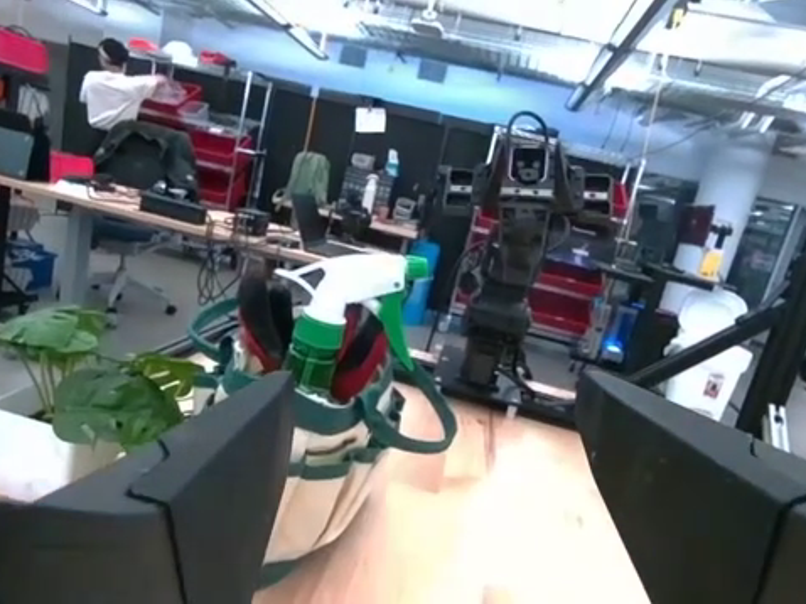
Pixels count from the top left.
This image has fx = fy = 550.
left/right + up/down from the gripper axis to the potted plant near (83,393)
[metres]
Left 0.202 m; down 0.111 m
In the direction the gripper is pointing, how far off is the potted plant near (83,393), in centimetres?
About 20.1 cm
